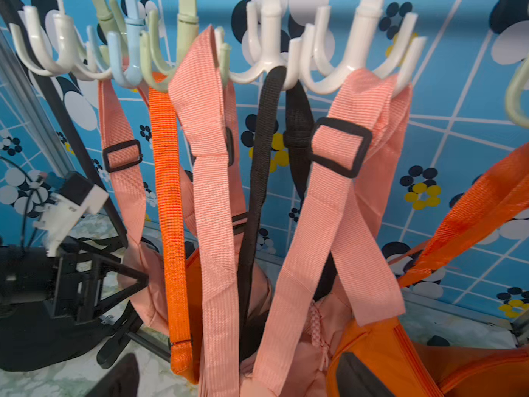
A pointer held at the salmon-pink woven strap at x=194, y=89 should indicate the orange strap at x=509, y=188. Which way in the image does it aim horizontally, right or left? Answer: right
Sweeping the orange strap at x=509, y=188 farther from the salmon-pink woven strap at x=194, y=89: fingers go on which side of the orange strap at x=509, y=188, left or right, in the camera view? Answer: left
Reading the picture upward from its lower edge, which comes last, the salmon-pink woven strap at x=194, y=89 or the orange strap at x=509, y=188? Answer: the salmon-pink woven strap
